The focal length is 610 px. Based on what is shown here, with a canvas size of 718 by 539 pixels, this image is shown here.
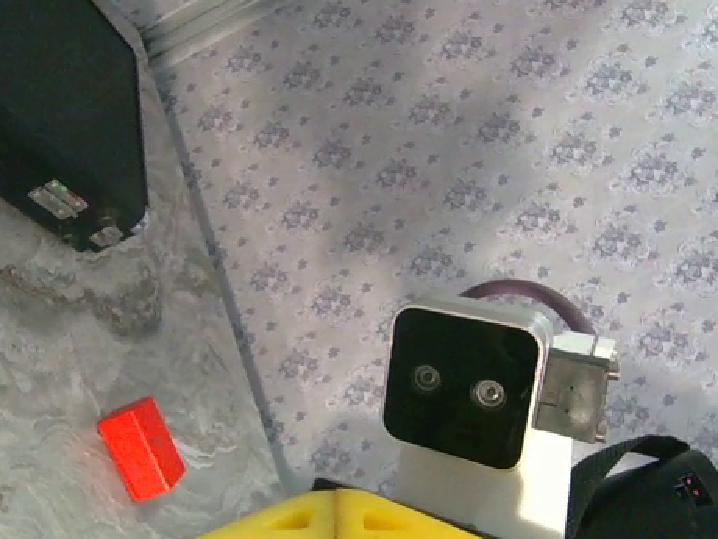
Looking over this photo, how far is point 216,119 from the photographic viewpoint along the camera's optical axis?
0.82 metres

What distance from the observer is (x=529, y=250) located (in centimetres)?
70.5

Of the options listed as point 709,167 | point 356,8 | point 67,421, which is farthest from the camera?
point 356,8

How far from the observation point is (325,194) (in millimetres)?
769

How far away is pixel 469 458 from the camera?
17.2 cm

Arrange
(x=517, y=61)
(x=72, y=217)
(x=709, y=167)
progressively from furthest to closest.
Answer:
(x=517, y=61) > (x=709, y=167) > (x=72, y=217)

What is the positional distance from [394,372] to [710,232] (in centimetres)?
61.1

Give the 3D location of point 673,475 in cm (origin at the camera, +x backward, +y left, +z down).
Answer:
(-22.6, -11.5, 7.5)

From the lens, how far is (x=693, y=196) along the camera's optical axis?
2.214ft

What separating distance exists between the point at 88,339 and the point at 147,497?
118 mm

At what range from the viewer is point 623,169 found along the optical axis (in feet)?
2.28

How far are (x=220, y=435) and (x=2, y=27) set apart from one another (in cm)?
36.6

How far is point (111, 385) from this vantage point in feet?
1.39

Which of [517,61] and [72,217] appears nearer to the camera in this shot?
[72,217]

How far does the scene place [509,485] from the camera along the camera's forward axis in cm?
17.1

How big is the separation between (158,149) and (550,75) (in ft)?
1.49

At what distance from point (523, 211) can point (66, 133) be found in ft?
1.65

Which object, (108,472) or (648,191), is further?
(648,191)

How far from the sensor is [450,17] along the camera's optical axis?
2.507ft

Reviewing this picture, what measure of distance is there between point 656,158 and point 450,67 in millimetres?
255

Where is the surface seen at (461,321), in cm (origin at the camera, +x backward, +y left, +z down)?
(-16.9, -2.8, 1.4)

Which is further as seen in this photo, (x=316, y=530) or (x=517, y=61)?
(x=517, y=61)

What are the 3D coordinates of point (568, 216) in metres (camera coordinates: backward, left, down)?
(-0.701, -0.234, -0.059)
